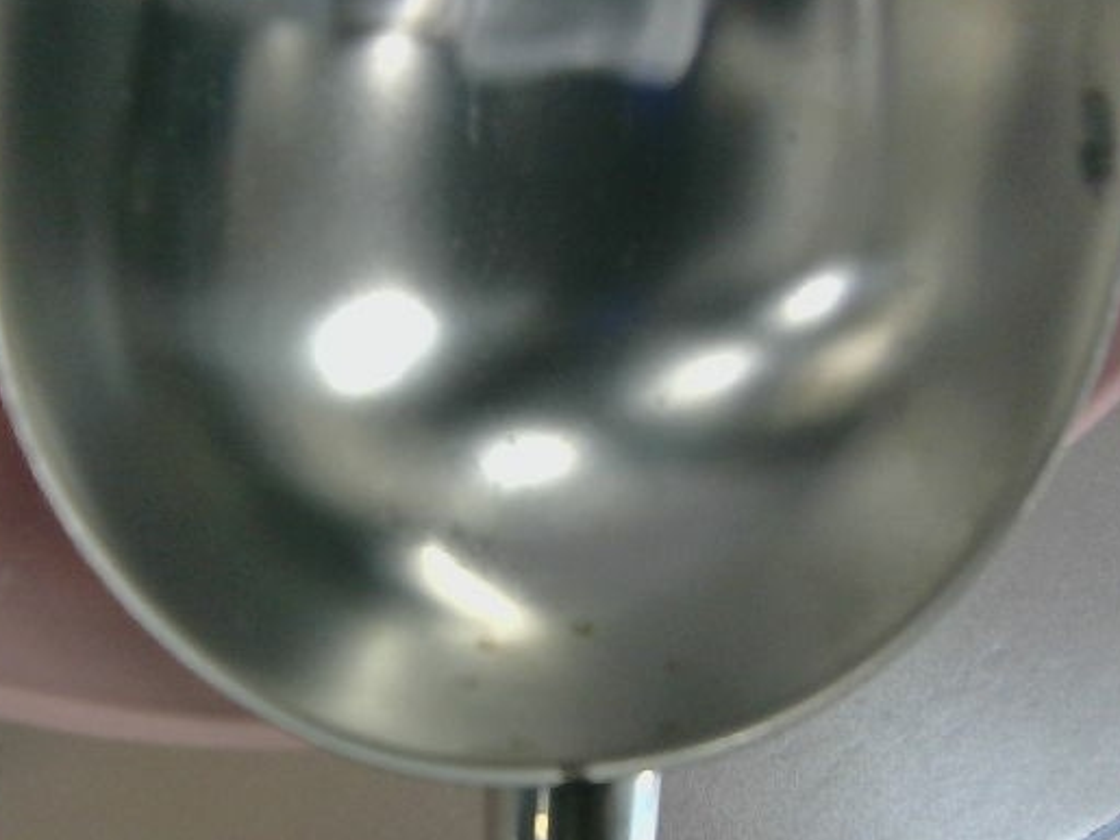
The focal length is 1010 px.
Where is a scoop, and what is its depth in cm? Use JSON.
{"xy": [533, 342], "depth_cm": 10.4}
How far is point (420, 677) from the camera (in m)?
0.093
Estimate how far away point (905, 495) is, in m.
0.101
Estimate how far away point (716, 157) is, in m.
0.101
